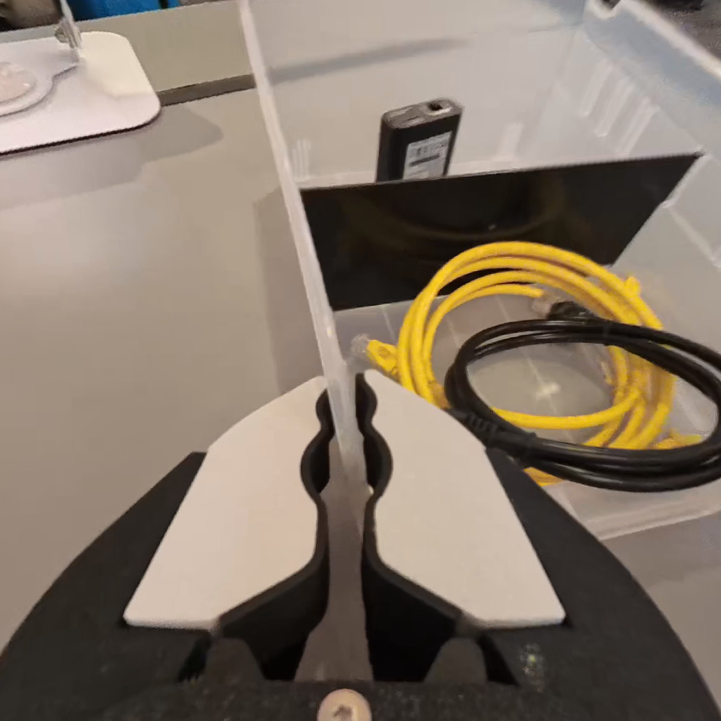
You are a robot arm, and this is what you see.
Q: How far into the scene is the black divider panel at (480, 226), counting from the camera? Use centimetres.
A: Roughly 22.9 cm from the viewpoint.
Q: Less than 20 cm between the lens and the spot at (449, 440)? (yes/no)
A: yes
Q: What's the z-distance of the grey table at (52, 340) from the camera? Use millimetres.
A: About 238 mm.
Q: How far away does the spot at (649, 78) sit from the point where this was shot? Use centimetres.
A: Somewhere near 25.9 cm.
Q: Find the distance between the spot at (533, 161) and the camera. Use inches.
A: The depth is 13.6 in.
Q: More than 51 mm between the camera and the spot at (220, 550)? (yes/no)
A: yes
